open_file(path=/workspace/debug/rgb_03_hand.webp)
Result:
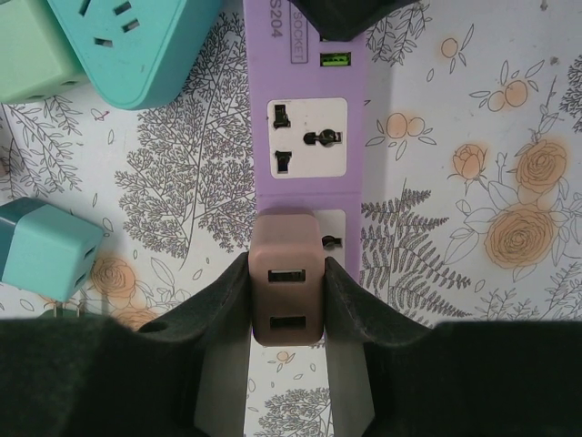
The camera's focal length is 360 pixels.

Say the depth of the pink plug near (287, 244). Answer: 12.4 cm
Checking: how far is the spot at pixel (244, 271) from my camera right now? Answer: 12.1 cm
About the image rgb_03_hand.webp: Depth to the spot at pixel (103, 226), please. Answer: 20.1 cm
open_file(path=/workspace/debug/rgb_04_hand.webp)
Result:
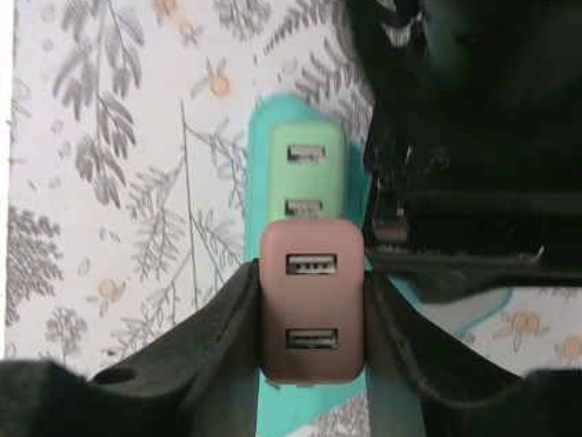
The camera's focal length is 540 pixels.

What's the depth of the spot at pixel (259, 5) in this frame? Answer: 24.6 cm
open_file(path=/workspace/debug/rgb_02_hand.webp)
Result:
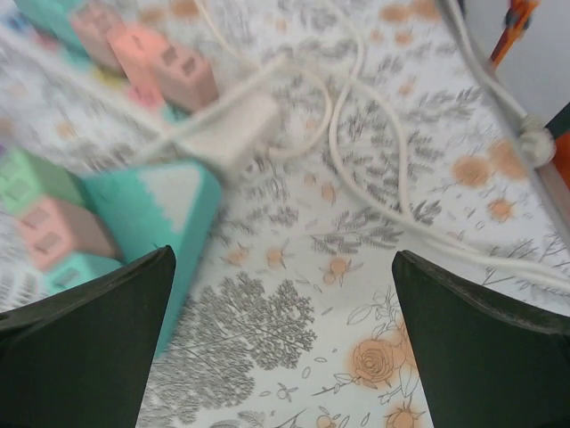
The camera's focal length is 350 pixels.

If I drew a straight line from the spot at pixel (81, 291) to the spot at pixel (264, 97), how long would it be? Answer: 22.6 cm
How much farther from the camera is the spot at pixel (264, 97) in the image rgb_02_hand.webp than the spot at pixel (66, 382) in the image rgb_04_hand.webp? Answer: 24.8 cm
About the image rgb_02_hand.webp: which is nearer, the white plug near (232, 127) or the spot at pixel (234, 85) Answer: The white plug near (232, 127)
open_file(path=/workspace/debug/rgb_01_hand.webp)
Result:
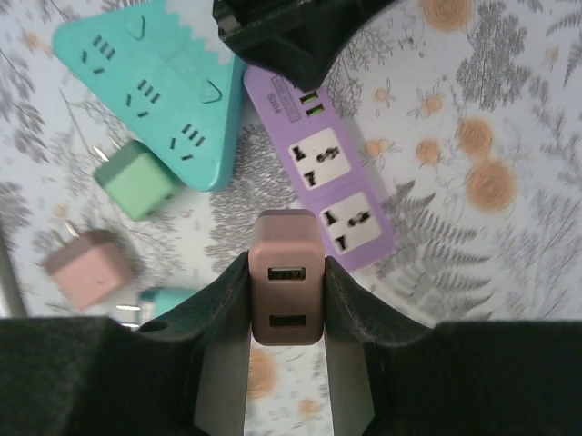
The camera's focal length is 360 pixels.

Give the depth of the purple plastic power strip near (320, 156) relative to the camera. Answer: 24.7 cm
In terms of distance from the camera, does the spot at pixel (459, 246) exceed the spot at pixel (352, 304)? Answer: Yes
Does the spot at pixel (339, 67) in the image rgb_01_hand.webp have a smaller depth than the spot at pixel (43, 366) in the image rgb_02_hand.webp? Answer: No
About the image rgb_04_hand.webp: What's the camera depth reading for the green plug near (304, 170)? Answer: 18.2 cm
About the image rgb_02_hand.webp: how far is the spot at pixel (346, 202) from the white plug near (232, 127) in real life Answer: 10.7 cm
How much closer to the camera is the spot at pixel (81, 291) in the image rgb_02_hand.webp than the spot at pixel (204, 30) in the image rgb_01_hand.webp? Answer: 13.4 cm
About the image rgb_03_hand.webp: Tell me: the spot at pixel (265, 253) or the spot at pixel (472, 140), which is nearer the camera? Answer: The spot at pixel (265, 253)
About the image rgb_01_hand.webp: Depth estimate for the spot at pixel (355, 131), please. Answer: 27.8 cm
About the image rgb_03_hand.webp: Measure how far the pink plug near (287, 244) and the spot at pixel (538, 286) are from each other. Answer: 18.0 cm
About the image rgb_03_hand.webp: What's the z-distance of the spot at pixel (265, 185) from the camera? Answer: 16.1 cm
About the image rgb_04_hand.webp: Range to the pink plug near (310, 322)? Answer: 13.0 cm
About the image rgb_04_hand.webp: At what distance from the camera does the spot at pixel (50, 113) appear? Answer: 24.2 cm
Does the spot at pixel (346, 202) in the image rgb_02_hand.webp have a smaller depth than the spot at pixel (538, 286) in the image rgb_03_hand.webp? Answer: No
